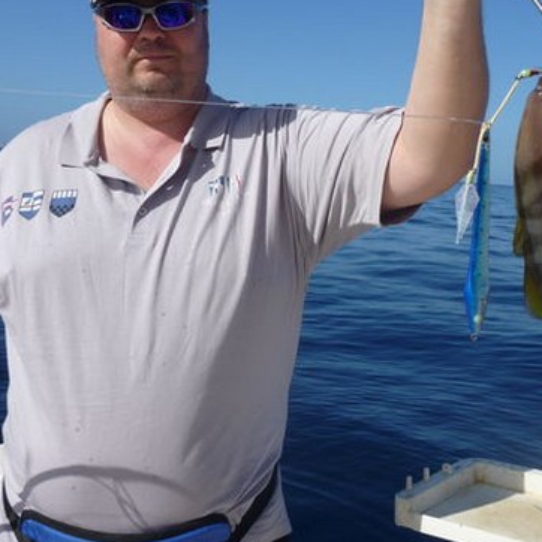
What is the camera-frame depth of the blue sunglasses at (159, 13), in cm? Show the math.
Edge pixels: (96, 13), (205, 7)
True size across the line of sight ~ 16.0 cm
Size in the image = sqrt((205 - 96)**2 + (13 - 7)**2) = 109 px
Focal length ~ 760 px
Distance = focal length * true size / size in the image = 760 * 16.0 / 109 = 111.6 cm
